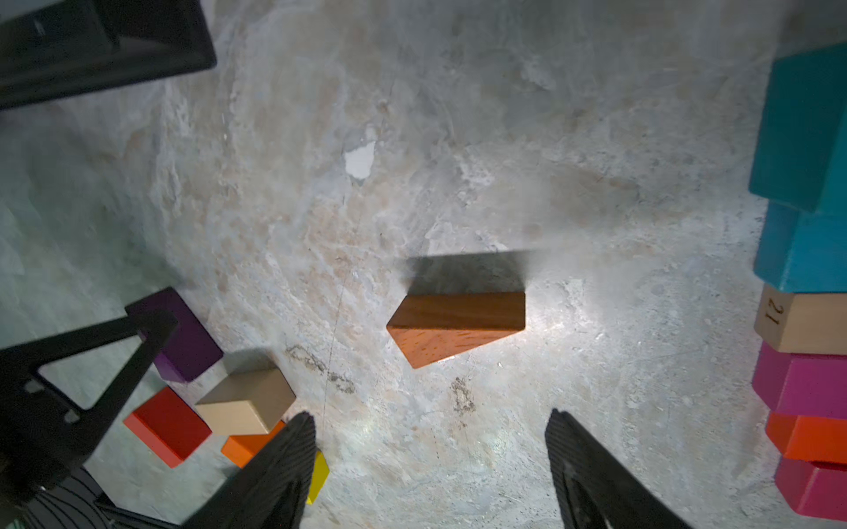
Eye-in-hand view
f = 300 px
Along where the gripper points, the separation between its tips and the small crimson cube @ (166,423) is 0.105 metres.
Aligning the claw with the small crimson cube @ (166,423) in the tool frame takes 0.228 metres to the left and 0.141 metres down.
